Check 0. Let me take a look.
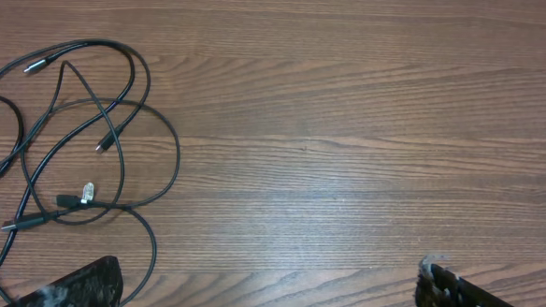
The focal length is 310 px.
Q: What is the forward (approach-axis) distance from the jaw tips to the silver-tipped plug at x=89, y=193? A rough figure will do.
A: 0.21 meters.
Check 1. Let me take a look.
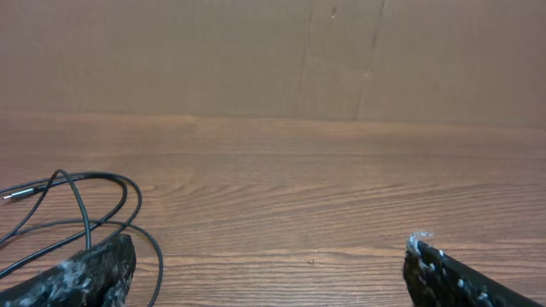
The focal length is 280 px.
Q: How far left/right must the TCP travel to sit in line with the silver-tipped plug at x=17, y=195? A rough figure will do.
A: Left: 0.31 meters.
